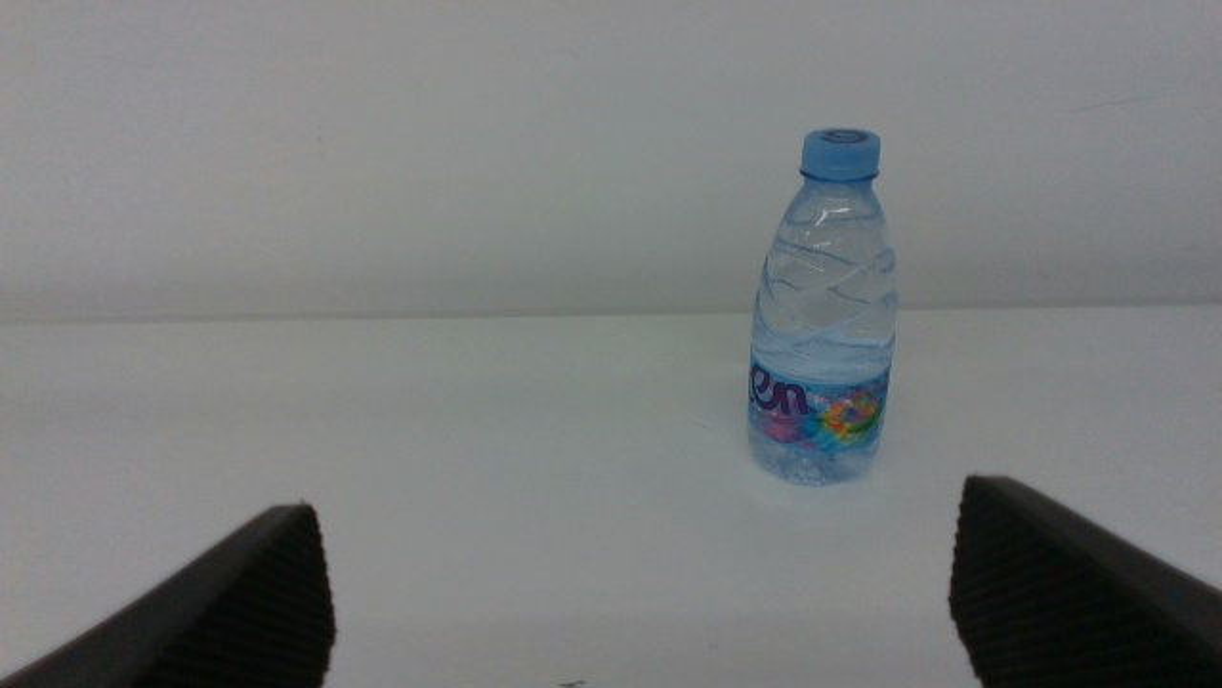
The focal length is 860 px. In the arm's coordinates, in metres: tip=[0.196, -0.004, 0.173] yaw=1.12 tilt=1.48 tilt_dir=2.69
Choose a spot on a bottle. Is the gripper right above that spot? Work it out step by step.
Bottle: at (823, 314)
Where the gripper would land: below the picture
Offset right in the picture ≈ 0.086 m
Offset up in the picture ≈ 0.252 m
Picture right, in the arm's axes = (cos(yaw), sin(yaw)) = (cos(1.12), sin(1.12)) = (0.436, 0.900)
Picture up, in the arm's axes = (-sin(yaw), cos(yaw)) = (-0.900, 0.436)
Move = offset right × picture right + offset up × picture up = 0.086 × (0.436, 0.900) + 0.252 × (-0.900, 0.436) = (-0.189, 0.187) m
New position = tip + move = (0.196, -0.004) + (-0.189, 0.187) = (0.007, 0.183) m
Length of the move = √((-0.189)² + 0.187²) = 0.266 m
Lined up (within 0.02 m)? 0.266 ≥ 0.02, so no
